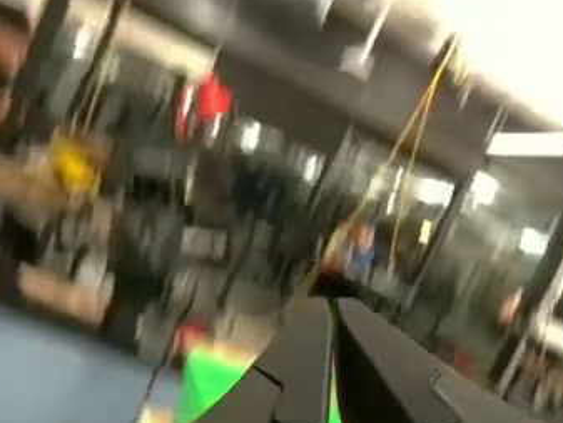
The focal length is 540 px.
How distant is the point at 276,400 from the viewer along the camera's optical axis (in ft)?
0.229

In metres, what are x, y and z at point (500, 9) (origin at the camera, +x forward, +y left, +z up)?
(3.199, -1.216, 1.119)

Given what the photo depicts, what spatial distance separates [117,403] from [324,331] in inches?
27.19

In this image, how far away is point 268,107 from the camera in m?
3.417

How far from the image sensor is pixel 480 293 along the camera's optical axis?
356.9 centimetres

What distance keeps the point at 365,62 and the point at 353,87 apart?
0.166m

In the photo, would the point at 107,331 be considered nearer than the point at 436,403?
No

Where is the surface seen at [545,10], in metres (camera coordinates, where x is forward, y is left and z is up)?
(3.137, -1.442, 1.091)

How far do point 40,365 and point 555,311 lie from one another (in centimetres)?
341.1

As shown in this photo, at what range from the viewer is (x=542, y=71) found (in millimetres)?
3244

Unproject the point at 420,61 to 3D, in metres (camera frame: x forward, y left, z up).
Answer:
(3.523, -0.848, 0.914)

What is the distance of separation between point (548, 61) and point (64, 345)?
3.187 meters

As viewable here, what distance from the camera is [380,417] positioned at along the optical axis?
7.5cm

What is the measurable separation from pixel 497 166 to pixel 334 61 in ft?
3.946

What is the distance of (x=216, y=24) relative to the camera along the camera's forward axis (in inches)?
130.61

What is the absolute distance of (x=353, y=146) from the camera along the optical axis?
3.504m

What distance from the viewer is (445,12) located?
3274 mm

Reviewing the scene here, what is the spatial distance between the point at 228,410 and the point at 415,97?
3.635 meters

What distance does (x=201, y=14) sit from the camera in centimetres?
328.9

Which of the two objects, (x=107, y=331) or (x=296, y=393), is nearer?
(x=296, y=393)
